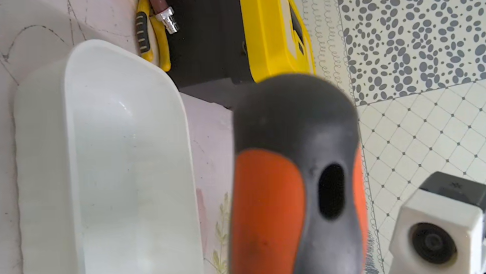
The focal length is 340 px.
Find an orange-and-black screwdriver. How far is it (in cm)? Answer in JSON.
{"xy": [299, 213], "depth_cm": 5.8}
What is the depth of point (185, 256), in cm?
36.9
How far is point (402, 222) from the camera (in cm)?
16.1
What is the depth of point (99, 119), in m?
0.345
